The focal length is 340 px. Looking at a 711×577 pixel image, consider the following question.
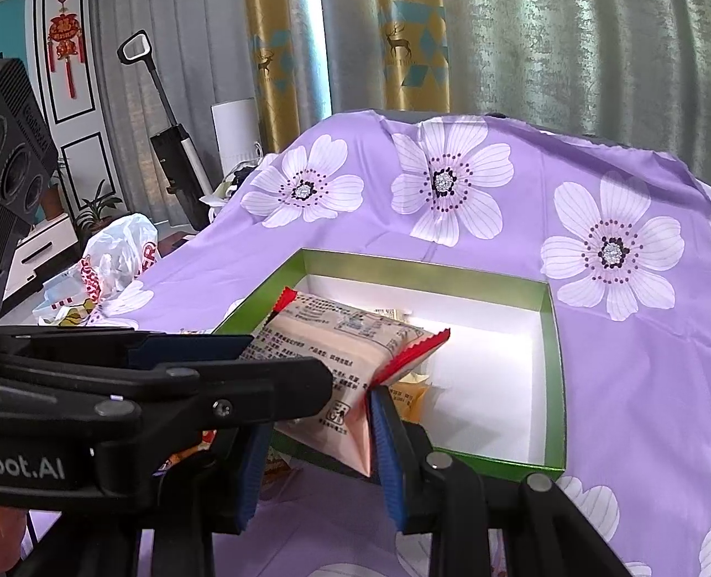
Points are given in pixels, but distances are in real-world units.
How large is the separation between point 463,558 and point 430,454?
0.109 feet

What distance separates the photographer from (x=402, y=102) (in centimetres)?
89.7

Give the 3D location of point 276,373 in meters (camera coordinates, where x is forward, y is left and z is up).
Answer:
(0.089, 0.022, -0.023)

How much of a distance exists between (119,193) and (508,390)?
2.65 metres

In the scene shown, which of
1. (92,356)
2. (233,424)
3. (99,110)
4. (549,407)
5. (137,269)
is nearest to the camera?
(233,424)

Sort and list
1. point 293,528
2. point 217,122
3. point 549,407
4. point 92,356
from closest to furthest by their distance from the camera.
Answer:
1. point 92,356
2. point 293,528
3. point 549,407
4. point 217,122

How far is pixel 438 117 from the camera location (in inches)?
20.80

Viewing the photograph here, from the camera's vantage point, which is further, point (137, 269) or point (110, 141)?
point (110, 141)

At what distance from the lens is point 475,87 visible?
0.80m

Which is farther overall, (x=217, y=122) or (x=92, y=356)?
(x=217, y=122)

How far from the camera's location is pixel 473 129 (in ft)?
1.66

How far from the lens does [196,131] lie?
1.39m

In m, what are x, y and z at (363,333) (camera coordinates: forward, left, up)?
(0.130, -0.003, -0.017)

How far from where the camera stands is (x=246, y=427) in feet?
0.27

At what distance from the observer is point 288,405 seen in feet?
0.30

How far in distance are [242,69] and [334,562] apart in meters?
1.52

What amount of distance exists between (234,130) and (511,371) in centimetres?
116.2

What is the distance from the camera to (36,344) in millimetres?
81

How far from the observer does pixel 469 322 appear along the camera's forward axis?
0.35 m

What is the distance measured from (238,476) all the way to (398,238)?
0.51 m

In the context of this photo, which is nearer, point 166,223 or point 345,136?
point 345,136

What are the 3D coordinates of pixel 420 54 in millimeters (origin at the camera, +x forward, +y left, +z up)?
(813, -206, 687)

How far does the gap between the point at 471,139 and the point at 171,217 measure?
190.6 cm
